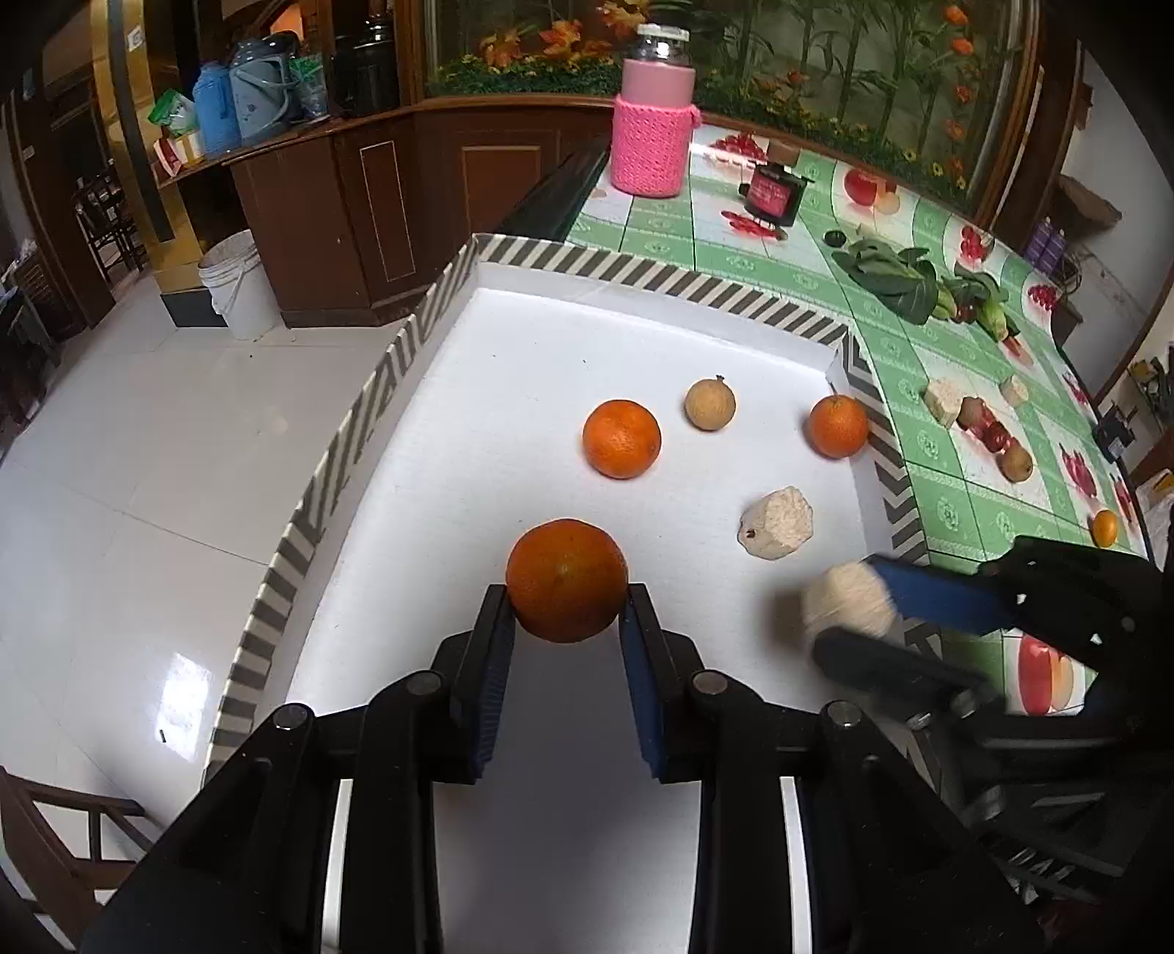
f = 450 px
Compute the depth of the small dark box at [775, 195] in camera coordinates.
35.6 centimeters
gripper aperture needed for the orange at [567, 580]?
3.1 centimeters
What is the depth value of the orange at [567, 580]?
10.7 centimeters
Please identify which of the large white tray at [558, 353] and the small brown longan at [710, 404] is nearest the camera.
the small brown longan
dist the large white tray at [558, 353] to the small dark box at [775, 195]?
33.9 centimeters
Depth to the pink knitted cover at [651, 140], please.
33.1 centimeters
